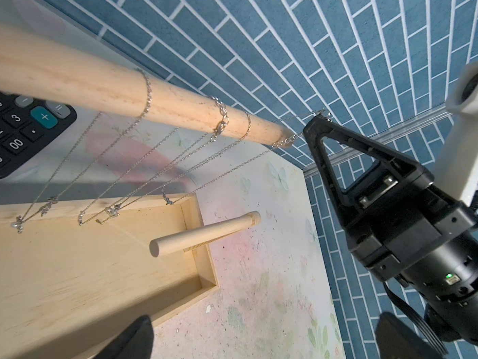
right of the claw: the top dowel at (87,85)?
no
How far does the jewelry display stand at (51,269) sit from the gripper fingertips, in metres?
0.264
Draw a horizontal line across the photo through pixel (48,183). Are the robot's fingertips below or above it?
below
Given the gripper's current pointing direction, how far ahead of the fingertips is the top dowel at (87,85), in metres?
0.022
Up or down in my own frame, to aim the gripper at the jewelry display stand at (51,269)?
down
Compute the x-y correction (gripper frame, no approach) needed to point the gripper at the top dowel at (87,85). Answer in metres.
0.061 to the left, 0.082 up
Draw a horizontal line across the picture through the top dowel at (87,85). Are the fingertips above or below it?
below
